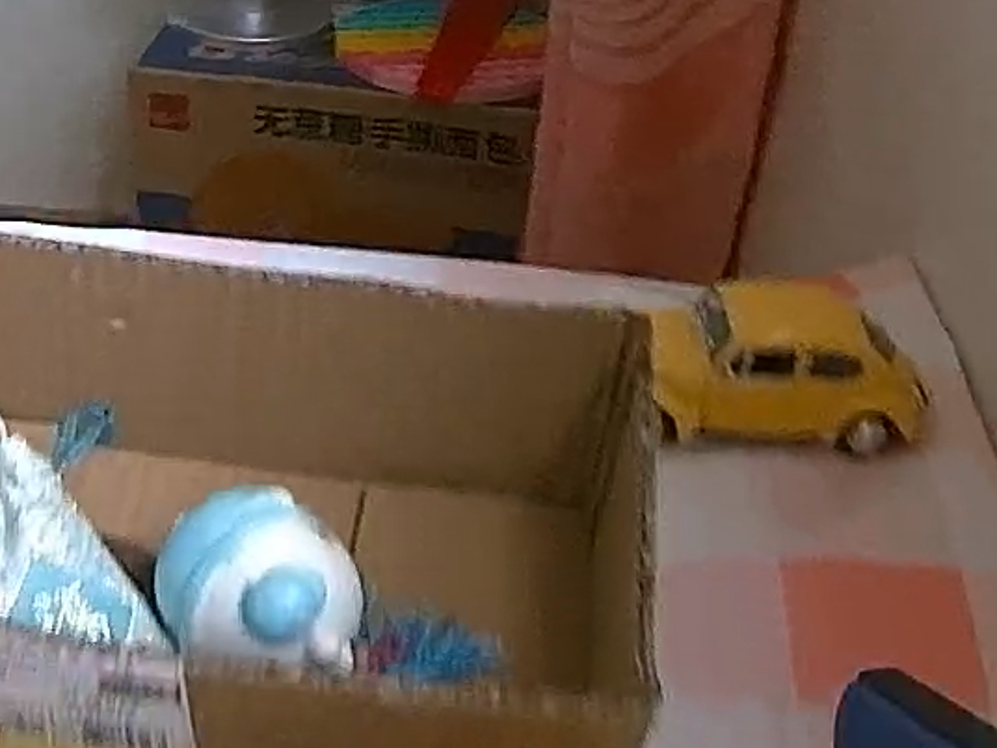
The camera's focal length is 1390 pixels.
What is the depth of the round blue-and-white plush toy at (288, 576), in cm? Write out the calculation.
Real size ≈ 4.9 cm
Edges: (155, 568), (363, 582)
Apparent size = √((363 - 155)² + (582 - 568)²) = 208 px
Depth = focal length × real size / apparent size = 1390 × 4.9 / 208 = 32.7 cm
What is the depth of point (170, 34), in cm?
112.9
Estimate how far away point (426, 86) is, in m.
1.054
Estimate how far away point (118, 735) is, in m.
0.274
